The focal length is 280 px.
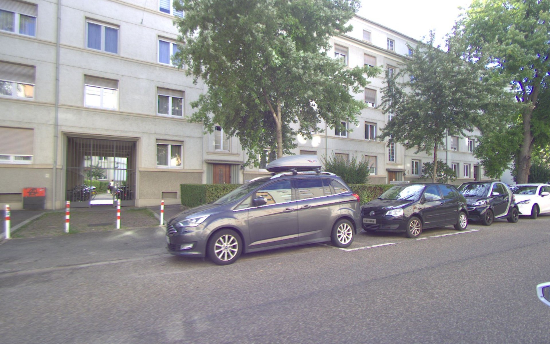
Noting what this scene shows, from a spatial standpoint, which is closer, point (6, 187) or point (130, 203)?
point (6, 187)

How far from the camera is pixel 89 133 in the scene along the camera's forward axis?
15125 mm

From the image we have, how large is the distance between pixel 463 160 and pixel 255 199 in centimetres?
3716

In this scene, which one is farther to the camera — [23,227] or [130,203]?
[130,203]

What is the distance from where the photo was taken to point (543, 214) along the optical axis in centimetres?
1299

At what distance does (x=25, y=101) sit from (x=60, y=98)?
4.58 ft

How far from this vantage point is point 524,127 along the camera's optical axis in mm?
22267

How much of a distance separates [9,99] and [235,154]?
11637 mm

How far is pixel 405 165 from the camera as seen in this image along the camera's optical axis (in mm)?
28608

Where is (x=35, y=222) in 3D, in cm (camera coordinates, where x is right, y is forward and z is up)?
(-854, 995, -163)

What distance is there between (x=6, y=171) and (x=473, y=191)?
20903 mm

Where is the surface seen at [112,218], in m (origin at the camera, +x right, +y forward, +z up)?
(-6.52, 11.17, -1.68)

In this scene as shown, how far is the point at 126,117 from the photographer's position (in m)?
15.8

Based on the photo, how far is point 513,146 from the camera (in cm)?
2237

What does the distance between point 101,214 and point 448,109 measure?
753 inches

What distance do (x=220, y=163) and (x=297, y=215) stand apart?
14141 mm

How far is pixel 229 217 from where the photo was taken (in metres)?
5.10

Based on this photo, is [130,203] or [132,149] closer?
[130,203]

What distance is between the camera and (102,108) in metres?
15.2

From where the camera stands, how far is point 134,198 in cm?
1617

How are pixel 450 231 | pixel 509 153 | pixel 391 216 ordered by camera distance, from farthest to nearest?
pixel 509 153 → pixel 450 231 → pixel 391 216

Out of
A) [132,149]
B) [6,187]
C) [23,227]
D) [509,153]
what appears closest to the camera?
[23,227]

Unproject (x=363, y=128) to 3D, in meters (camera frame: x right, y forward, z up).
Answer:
(7.78, 25.53, 3.93)
